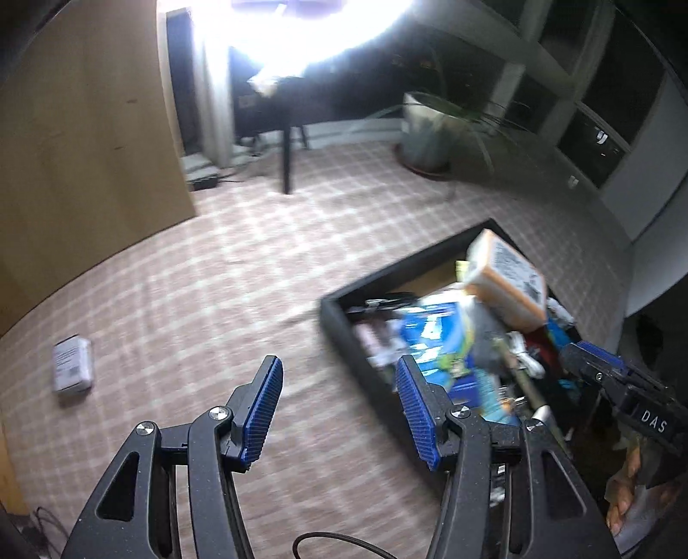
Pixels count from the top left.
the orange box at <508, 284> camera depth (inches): 9.2
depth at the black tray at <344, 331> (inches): 9.2
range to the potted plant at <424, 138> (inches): 16.2
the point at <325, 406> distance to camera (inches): 9.1
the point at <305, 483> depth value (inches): 7.4
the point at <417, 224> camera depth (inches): 15.0
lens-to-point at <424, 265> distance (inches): 11.8
